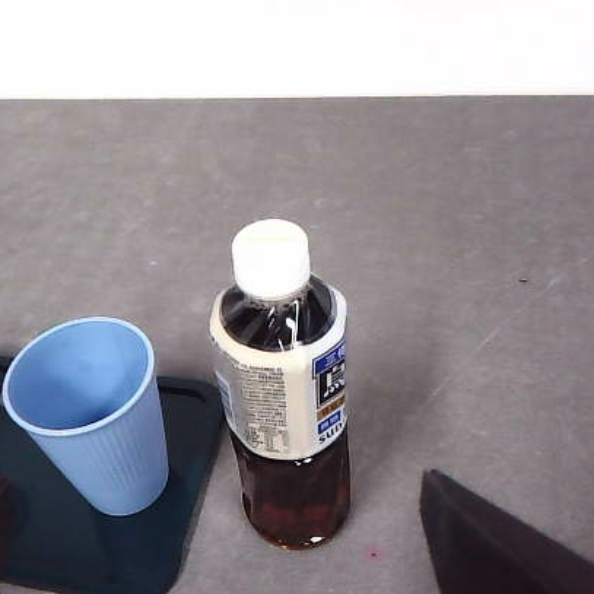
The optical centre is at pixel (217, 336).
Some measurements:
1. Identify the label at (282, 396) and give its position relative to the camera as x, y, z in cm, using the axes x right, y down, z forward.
[2.8, 2.6, 28.1]
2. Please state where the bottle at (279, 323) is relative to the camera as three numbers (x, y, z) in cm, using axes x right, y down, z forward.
[2.5, -0.5, 26.6]
